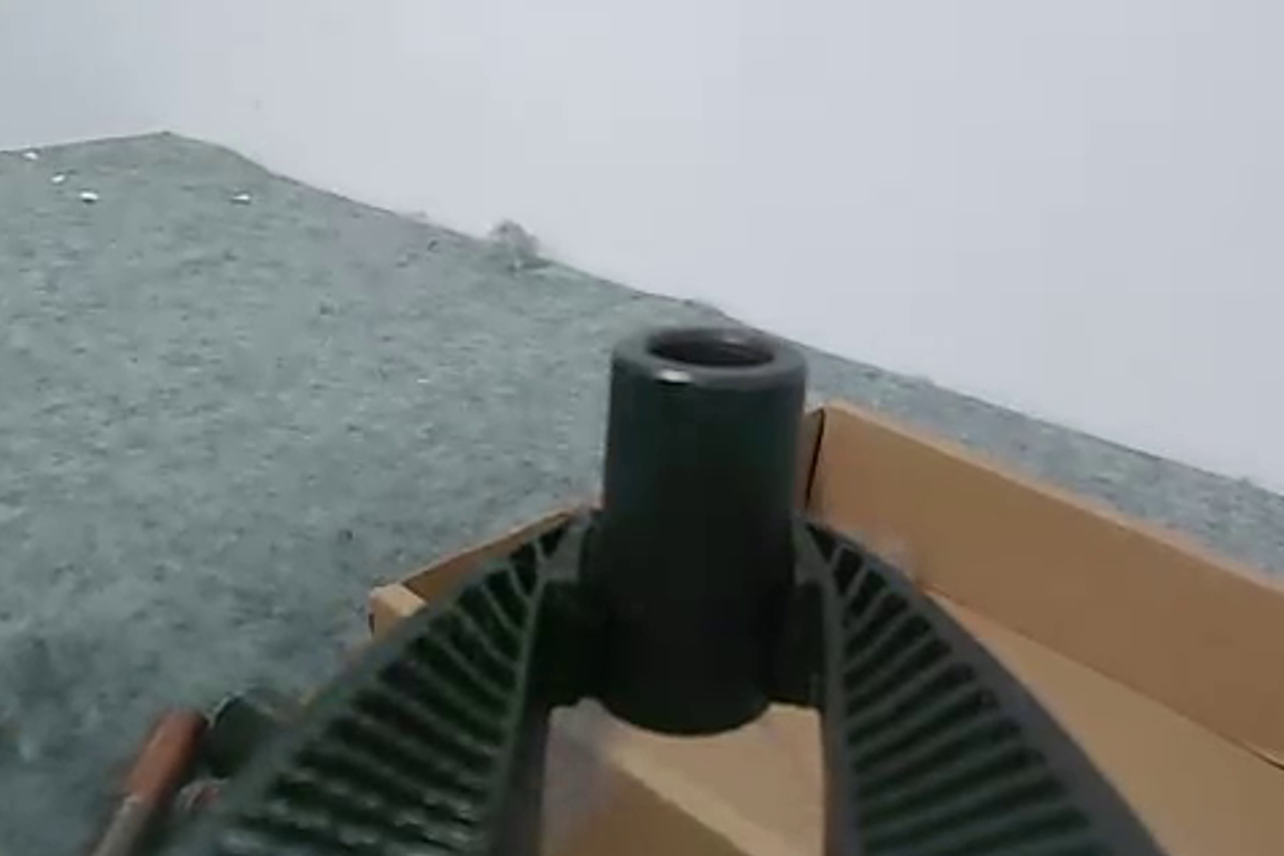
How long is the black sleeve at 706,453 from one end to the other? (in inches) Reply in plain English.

Physically, the black sleeve at 706,453 is about 1.5 in in length.

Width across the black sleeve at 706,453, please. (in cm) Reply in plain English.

The real width of the black sleeve at 706,453 is roughly 1.8 cm.

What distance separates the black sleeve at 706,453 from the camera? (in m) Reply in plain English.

The camera is separated from the black sleeve at 706,453 by 0.104 m.

